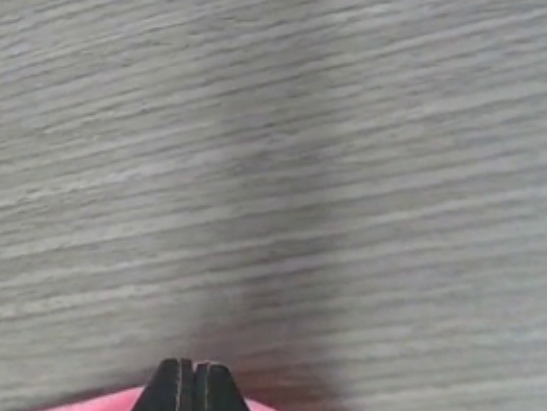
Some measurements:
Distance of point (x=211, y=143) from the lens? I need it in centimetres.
16.4
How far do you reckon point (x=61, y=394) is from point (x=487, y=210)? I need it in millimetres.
106
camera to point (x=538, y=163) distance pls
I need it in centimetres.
15.5
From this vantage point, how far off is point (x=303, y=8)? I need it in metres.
0.157
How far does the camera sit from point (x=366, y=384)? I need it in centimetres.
16.6
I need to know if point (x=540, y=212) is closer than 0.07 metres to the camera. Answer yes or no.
No
